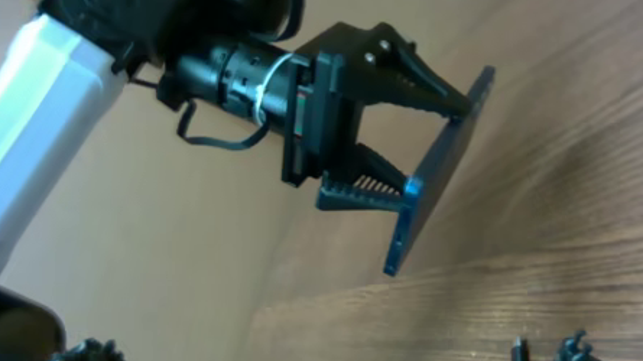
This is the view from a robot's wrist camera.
What's farther from the viewpoint: point (295, 202) or point (536, 227)? Answer in a sentence. It would be point (295, 202).
Estimate the distance from the camera to point (207, 59). Answer in a sentence. The camera is 30.6 cm from point (207, 59).
What's the depth of point (455, 13) in this frame? Answer in a sentence. That's 66.1 cm.
Point (542, 276) and point (494, 120): which is further from the camera? Answer in a sentence. That's point (494, 120).
Depth reading at point (541, 52)? Answer in a sentence. Its depth is about 45.9 cm.
What distance separates point (455, 13) from point (295, 202)? Answer in a sentence. The distance is about 52.6 cm.
What is the distance between point (541, 52) and point (542, 276), measured point to point? Tell me briefly. Just about 24.0 cm.
Can you estimate how far point (536, 227) is from point (494, 120)? Answer in a sentence. They're about 15.4 cm apart.
